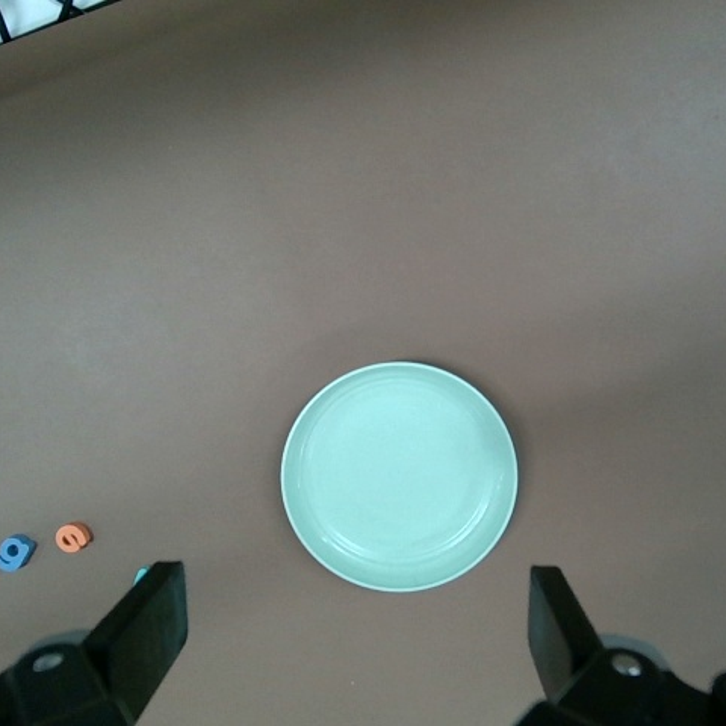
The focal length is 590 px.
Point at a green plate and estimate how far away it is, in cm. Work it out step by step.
Position in the image: (400, 472)
Endpoints: (282, 476), (516, 476)
Size in pixels = 516 - 282 = 234 px
Actual size ≈ 19.8 cm
Depth = focal length × actual size / size in pixels = 590 × 19.8 / 234 = 49.9 cm
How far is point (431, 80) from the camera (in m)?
0.477
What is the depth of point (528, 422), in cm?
50.8
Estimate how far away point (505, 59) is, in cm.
47.5
